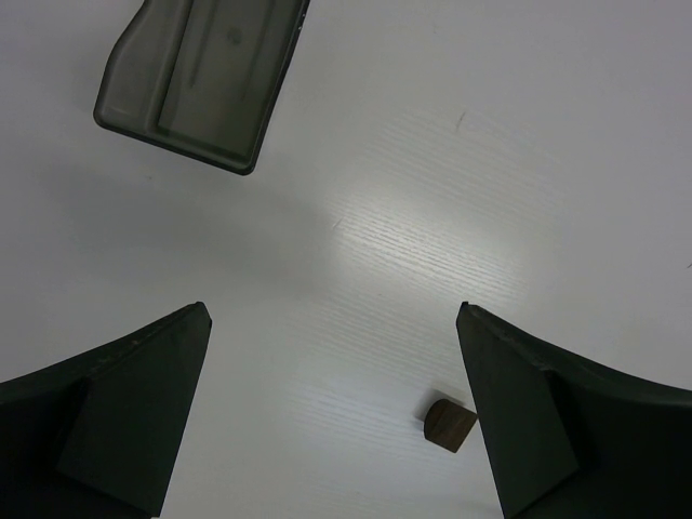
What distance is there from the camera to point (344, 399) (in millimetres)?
318

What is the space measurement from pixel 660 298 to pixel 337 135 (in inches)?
11.69

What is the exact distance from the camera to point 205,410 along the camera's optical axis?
0.302 metres

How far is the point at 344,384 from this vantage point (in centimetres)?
31.6

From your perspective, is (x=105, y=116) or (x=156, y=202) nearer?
(x=105, y=116)

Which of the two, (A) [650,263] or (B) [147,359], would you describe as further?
(A) [650,263]

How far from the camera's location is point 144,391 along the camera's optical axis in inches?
4.11

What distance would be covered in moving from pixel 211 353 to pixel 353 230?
0.131m

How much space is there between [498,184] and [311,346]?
0.180 meters

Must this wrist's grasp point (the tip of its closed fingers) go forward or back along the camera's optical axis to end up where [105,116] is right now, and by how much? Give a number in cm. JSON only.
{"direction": "forward", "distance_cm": 5.8}

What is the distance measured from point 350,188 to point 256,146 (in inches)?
2.68

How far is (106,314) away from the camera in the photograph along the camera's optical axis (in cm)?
28.0

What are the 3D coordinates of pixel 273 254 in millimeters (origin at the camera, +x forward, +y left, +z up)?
(291, 53, 4)

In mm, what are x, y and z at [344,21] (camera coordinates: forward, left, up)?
(272, 4, 155)

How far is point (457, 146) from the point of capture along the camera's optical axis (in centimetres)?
29.8

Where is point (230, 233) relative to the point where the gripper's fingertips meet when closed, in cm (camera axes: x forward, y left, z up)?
(13.5, 7.3, 3.7)

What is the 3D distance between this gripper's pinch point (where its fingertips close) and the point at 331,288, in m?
0.153

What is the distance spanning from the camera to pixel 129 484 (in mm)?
98

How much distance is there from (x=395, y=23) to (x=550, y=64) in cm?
11.6

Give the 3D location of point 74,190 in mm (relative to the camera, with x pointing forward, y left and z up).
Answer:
(264, 174, 44)

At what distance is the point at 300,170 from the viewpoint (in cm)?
28.4

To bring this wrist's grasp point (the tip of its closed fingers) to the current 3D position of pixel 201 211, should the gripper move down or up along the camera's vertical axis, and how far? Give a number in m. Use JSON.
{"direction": "up", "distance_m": 0.051}

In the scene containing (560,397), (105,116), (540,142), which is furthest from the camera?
(540,142)

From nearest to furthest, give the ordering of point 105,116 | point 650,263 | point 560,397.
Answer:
point 560,397, point 105,116, point 650,263

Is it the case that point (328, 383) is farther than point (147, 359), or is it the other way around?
point (328, 383)

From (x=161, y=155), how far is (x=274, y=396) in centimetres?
18.3

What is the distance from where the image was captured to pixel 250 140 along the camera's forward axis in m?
0.276
